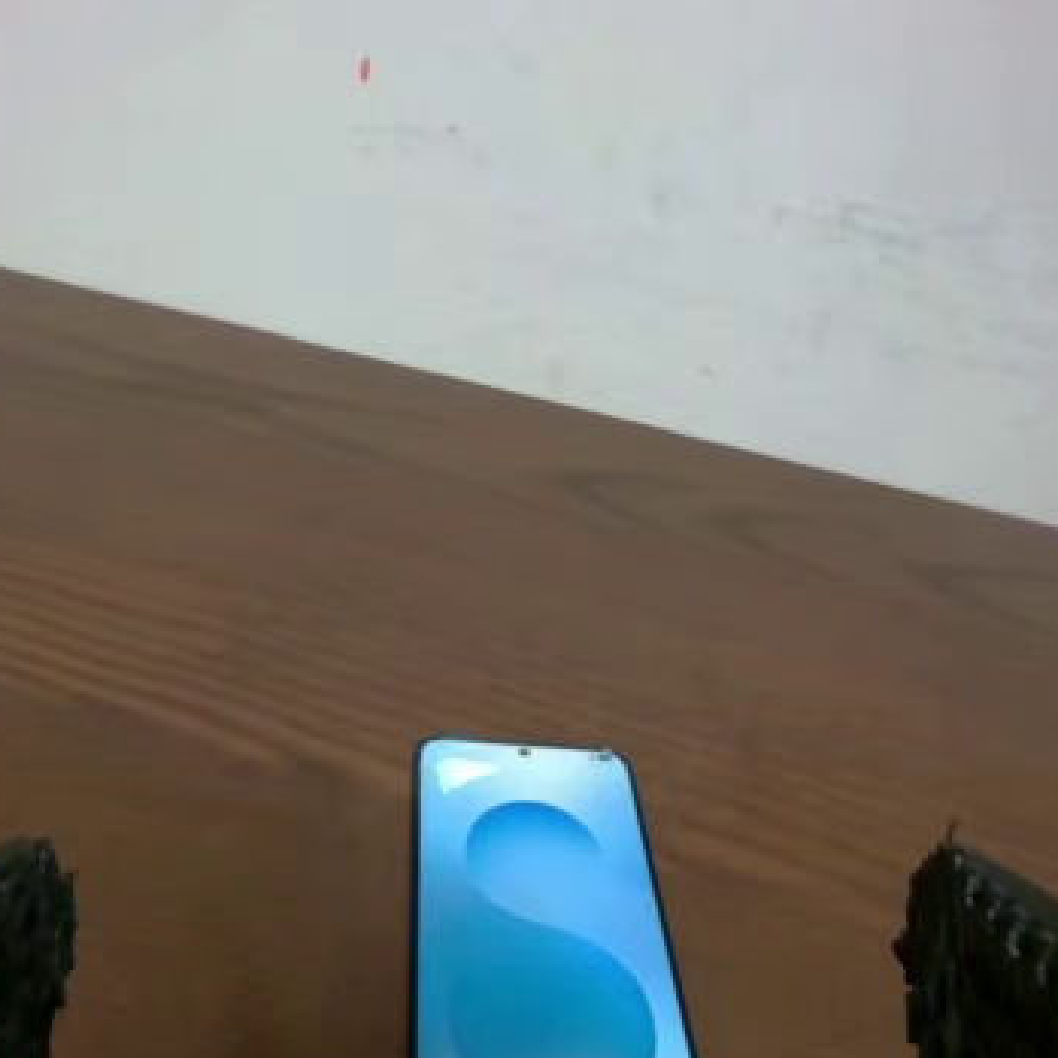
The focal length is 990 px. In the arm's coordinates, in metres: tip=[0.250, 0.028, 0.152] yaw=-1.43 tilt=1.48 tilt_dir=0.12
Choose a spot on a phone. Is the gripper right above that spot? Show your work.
Phone: at (547, 1011)
Spot straight below the gripper: below the image
Gap right in the image: about 0.045 m
Gap up in the image: about 0.098 m
Image right, in the arm's axes = (cos(yaw), sin(yaw)) = (cos(-1.43), sin(-1.43)) = (0.140, -0.990)
Image up, in the arm's axes = (-sin(yaw), cos(yaw)) = (0.990, 0.140)
Move = gap right * image right + gap up * image up = 0.045 * (0.140, -0.990) + 0.098 * (0.990, 0.140) = (0.103, -0.031) m
New position = tip + move = (0.250, 0.028) + (0.103, -0.031) = (0.353, -0.003) m
Distance to move = sqrt(0.103^2 + (-0.031)^2) = 0.108 m
Lined up (within 0.02 m)? 0.108 >= 0.02, so no
